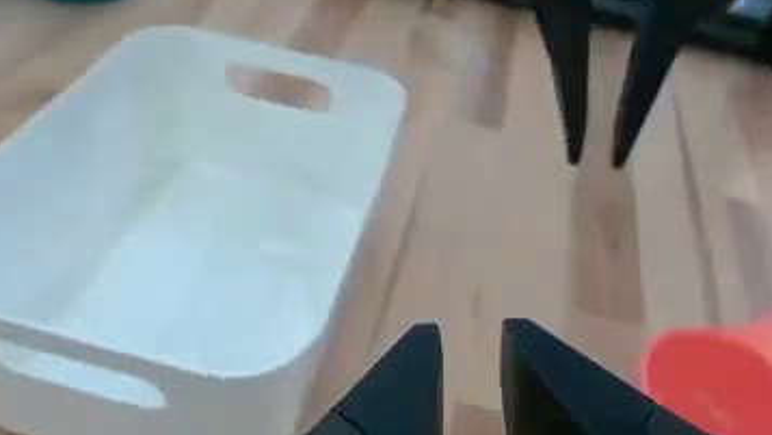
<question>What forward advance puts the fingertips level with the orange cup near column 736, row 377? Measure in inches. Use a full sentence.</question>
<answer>Looking down the gripper's axis, the fingertips are behind the orange cup near column 736, row 377 by 7.6in.</answer>
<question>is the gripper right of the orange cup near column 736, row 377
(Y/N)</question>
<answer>N.</answer>
